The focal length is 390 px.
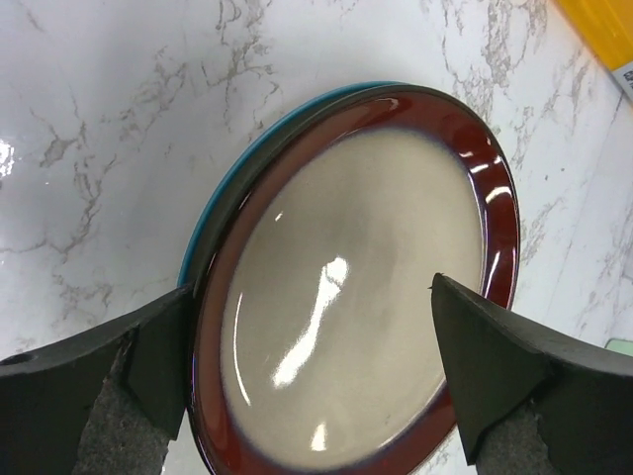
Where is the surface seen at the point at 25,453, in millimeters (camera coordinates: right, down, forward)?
(-48, 35, 63)

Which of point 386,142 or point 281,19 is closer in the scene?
point 281,19

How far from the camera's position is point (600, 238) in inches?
14.27

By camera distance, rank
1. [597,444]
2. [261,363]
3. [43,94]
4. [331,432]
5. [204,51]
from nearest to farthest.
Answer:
1. [597,444]
2. [43,94]
3. [204,51]
4. [261,363]
5. [331,432]

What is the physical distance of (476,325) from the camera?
4.12 inches

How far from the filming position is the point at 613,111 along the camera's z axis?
32.4cm

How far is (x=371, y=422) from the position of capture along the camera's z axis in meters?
0.209

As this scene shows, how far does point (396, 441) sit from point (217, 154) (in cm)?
17.9

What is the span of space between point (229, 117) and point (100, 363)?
0.355ft

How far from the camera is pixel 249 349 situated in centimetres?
16.6

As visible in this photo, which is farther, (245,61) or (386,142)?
(386,142)

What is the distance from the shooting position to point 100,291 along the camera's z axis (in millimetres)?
145

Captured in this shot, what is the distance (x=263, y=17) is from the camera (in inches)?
6.11

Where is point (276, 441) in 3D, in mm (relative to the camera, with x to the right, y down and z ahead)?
(-21, 94, 179)

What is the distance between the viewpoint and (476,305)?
10.9 cm

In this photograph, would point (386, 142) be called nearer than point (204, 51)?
No

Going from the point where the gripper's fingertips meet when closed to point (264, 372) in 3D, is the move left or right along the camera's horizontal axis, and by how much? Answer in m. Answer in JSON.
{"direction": "left", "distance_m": 0.024}

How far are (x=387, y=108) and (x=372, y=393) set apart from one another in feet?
0.478

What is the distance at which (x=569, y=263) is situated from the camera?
33.9 centimetres

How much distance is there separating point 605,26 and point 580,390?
300mm

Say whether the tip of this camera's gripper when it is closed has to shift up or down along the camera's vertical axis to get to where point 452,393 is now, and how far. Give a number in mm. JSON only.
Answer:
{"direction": "down", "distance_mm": 31}

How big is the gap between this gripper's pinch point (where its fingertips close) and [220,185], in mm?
55

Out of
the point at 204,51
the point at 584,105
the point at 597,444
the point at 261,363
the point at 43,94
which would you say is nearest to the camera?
the point at 597,444

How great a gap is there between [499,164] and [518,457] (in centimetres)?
15.9

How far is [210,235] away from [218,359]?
54mm

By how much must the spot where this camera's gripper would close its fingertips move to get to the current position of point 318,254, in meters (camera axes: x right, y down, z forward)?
(0.000, -0.011, 0.029)

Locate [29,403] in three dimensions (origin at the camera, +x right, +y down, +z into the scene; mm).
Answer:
(-46, 26, 60)
